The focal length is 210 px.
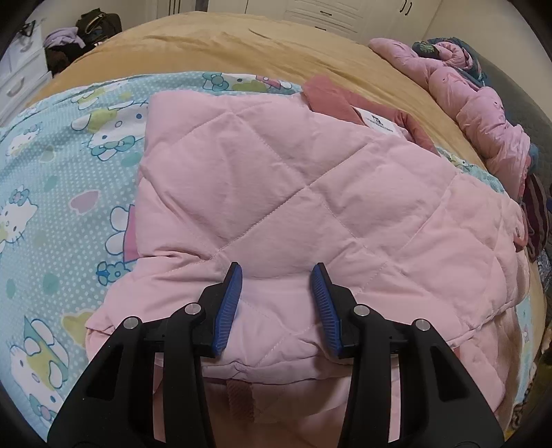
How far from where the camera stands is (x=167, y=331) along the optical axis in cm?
6.2

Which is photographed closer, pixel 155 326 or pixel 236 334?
pixel 155 326

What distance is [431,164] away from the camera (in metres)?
0.16

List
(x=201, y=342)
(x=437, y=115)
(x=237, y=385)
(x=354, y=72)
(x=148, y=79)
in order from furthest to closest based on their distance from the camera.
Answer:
(x=437, y=115)
(x=354, y=72)
(x=148, y=79)
(x=237, y=385)
(x=201, y=342)

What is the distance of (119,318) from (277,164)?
0.419ft

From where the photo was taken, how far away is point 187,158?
119 mm

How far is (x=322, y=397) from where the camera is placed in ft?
0.28

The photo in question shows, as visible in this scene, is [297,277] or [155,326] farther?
[297,277]

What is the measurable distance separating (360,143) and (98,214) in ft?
0.71

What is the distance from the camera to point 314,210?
0.12 metres

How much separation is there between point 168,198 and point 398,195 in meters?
0.15

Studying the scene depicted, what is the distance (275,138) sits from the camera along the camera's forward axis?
131 millimetres

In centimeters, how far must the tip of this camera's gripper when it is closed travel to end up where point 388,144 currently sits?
13.7

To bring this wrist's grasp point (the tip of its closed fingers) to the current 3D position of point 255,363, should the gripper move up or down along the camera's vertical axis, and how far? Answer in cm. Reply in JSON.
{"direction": "down", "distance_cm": 3.3}

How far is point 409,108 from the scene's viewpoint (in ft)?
1.38

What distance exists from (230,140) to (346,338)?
0.12 meters

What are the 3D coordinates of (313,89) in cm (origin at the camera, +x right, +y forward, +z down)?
(4.4, 21.1, -15.2)

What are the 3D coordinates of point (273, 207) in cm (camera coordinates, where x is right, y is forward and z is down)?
(-0.2, 12.2, -0.7)

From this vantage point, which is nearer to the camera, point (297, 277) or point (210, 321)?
point (210, 321)

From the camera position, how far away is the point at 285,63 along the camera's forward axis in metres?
0.34

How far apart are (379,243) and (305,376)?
0.295 feet

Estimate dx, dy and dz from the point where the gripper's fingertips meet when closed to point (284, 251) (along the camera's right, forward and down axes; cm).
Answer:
(0.5, -1.5, -1.8)

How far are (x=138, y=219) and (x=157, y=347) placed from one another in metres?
0.08

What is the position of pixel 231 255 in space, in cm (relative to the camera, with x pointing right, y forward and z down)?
(-2.5, 11.4, 2.0)

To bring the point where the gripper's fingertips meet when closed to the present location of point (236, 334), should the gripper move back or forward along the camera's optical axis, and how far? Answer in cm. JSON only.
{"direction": "back", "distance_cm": 4.1}

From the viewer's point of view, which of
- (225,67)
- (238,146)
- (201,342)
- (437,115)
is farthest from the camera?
(437,115)

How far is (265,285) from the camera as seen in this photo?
111 mm
